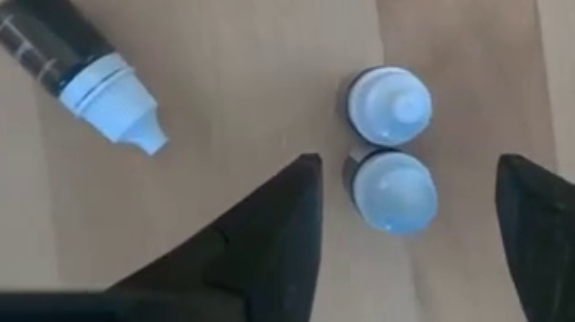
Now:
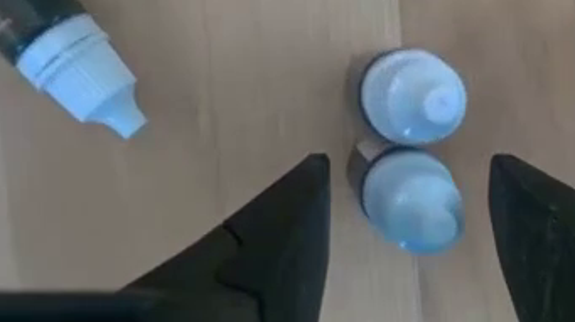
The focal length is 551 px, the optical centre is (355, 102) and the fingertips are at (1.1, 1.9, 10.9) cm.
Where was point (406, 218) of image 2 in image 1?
[388, 206]
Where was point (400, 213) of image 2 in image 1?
[383, 202]
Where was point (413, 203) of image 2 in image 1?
[393, 193]
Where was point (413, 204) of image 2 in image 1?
[393, 194]
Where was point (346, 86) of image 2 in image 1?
[337, 102]
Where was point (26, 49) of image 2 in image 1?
[67, 84]
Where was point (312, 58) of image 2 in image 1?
[307, 79]
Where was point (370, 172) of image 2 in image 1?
[358, 172]
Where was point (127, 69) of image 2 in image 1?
[150, 96]
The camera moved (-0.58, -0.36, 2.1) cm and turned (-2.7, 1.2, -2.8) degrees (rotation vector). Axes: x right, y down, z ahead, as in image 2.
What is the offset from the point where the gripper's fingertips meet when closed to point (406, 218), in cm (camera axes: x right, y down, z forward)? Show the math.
In image 1: (388, 206)
Lens distortion: small
With the camera's turn undone = (388, 206) rotated by (2.7, -1.2, 2.8) degrees = (372, 180)
Shift in y = 180 − 218 = -38 px
Pixels from centre = 180 − 102 = 78 px
Depth = (focal length × move down − pixels from centre × move ahead) / shift = (551 × (-0.36) − 78 × 2.1) / (-38) = (-198.36 − 163.8) / (-38) = -362.16 / (-38) = 9.5 cm
Right of the camera = (x − centre x) × depth / focal length = (406 − 355) × 9.5 / 551 = 0.9 cm
Down from the camera = (y − centre y) × depth / focal length = (218 − 102) × 9.5 / 551 = 2.0 cm
Offset = (right, down, depth) − fingertips = (0.9, 2.0, 9.5) − (1.1, 1.9, 10.9) = (-0.2, 0.1, -1.4) cm
If I closed now, would that point be between the fingertips? yes
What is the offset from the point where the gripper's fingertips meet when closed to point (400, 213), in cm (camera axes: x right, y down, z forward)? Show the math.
In image 1: (383, 202)
Lens distortion: small
With the camera's turn undone = (383, 202) rotated by (2.7, -1.2, 2.8) degrees = (367, 176)
Shift in y = 176 − 213 = -37 px
Pixels from centre = 176 − 102 = 74 px
Depth = (focal length × move down − pixels from centre × move ahead) / shift = (551 × (-0.36) − 74 × 2.1) / (-37) = (-198.36 − 155.4) / (-37) = -353.76 / (-37) = 9.6 cm
Right of the camera = (x − centre x) × depth / focal length = (400 − 355) × 9.6 / 551 = 0.8 cm
Down from the camera = (y − centre y) × depth / focal length = (213 − 102) × 9.6 / 551 = 1.9 cm
Offset = (right, down, depth) − fingertips = (0.8, 1.9, 9.6) − (1.1, 1.9, 10.9) = (-0.3, 0.0, -1.3) cm
If I closed now, would that point be between the fingertips? yes
